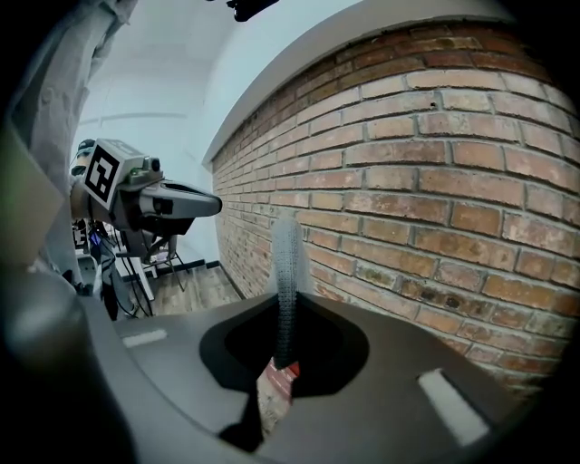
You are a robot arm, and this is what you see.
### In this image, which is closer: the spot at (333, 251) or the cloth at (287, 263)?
The cloth at (287, 263)

